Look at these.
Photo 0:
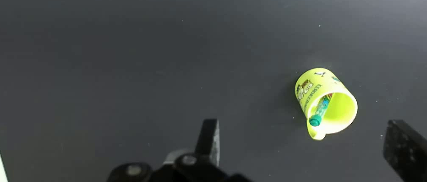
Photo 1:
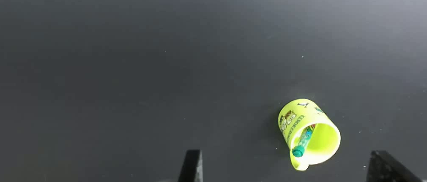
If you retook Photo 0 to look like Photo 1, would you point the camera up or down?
up
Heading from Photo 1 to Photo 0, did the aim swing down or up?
down
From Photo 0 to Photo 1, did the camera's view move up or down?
up
